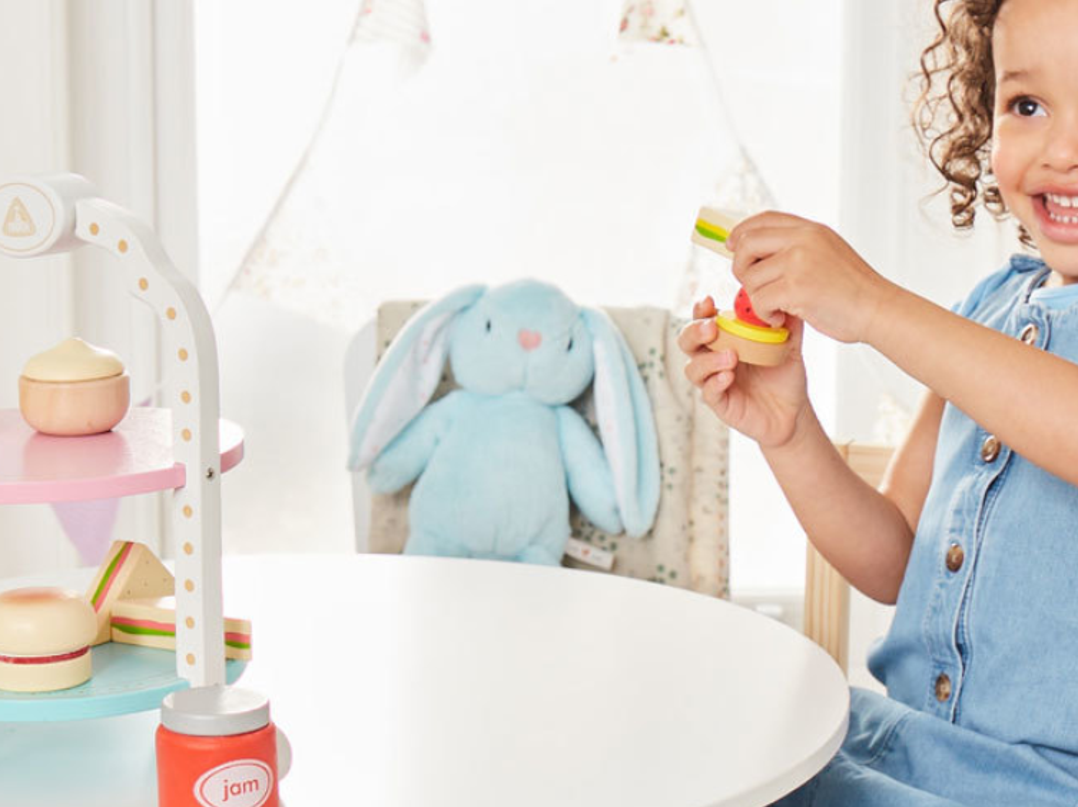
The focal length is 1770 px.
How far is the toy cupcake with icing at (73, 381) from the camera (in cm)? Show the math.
Edge pixels: (18, 387), (129, 387)
Physical size ~ 5.9 cm
Size in the image = 129 - 18 = 111 px
Depth = focal length * physical size / size in the image = 1770 * 5.9 / 111 = 94.1 cm
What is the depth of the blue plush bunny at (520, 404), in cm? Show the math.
Edge pixels: (349, 435), (657, 435)
Physical size ~ 31.6 cm
Size in the image = 657 - 349 = 308 px
Depth = focal length * physical size / size in the image = 1770 * 31.6 / 308 = 181.6 cm
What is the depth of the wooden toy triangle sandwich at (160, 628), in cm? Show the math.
Edge pixels: (110, 614), (252, 636)
Physical size ~ 7.9 cm
Size in the image = sqrt((252 - 110)**2 + (636 - 614)**2) = 144 px
Depth = focal length * physical size / size in the image = 1770 * 7.9 / 144 = 97.1 cm
